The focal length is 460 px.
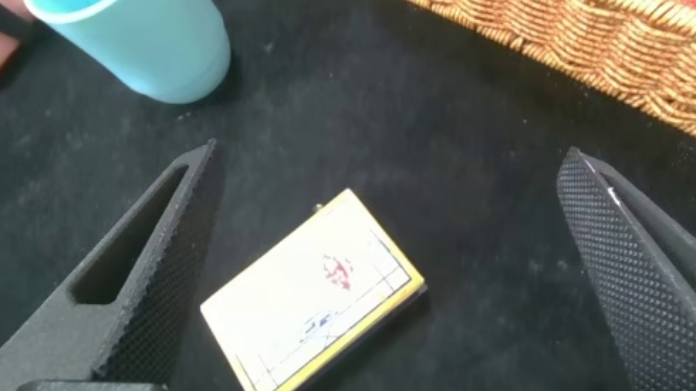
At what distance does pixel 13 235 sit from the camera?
0.304 metres

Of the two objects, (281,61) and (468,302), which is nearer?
(468,302)

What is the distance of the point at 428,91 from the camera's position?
0.265 metres

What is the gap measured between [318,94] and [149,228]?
0.199m

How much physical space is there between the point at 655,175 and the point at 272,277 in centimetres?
19.4

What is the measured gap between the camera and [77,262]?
11.18 inches

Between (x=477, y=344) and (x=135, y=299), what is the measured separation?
172 millimetres

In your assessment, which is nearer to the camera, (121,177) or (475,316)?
(475,316)

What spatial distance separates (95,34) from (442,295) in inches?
8.41

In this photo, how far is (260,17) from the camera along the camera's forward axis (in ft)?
1.041

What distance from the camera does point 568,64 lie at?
24.0 cm

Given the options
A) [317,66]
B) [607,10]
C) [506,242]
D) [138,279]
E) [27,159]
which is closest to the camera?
[138,279]

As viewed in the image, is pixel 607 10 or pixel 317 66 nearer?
pixel 607 10

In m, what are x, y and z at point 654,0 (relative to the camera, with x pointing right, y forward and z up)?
(0.121, 0.177, 0.077)

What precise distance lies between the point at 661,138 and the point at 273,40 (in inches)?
9.22

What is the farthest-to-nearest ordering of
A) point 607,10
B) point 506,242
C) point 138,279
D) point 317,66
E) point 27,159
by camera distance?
point 27,159
point 317,66
point 506,242
point 607,10
point 138,279

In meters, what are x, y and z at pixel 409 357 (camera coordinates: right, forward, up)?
(0.029, 0.218, -0.076)

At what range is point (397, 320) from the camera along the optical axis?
22.5 cm

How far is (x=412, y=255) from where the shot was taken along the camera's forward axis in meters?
0.234

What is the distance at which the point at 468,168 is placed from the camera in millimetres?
243

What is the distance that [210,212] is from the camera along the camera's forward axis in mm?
115

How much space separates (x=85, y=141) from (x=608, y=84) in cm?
32.6

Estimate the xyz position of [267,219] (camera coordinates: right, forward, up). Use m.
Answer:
(-0.045, 0.262, -0.013)
